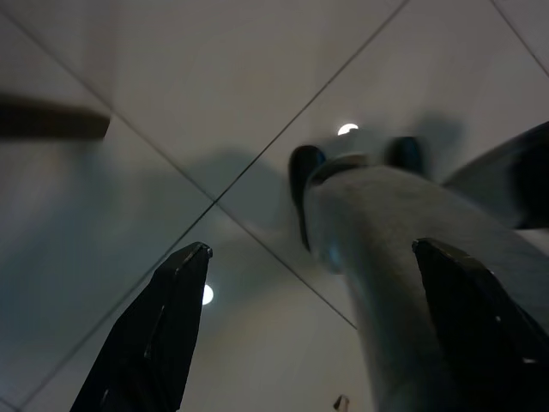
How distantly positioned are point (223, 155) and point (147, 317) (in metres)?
0.55

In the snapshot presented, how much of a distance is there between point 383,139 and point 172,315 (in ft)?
1.99

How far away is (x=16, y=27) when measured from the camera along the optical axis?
0.54 m

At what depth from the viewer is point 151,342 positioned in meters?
0.07

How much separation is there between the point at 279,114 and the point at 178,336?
56.2 centimetres

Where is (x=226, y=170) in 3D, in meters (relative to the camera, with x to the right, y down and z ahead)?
(-0.095, -0.059, 0.614)

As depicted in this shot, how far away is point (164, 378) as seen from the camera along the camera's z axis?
0.246 feet

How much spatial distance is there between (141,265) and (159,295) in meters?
0.60

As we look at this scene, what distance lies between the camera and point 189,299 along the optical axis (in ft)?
0.31

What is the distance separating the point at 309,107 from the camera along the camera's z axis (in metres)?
0.62

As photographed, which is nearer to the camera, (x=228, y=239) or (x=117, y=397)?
(x=117, y=397)

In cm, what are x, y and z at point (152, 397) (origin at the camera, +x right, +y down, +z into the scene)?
(-2.7, 4.1, 7.3)

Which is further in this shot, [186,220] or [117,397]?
[186,220]

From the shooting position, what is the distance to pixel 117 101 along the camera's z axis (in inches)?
22.66

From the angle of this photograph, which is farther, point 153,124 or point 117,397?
point 153,124

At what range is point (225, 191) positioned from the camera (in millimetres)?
613

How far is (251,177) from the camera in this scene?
0.61 m

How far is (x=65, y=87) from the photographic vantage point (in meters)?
0.56

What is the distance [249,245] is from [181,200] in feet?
0.48

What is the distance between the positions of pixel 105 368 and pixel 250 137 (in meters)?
0.57

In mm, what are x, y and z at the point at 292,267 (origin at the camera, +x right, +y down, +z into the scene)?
(24, 120, 660)
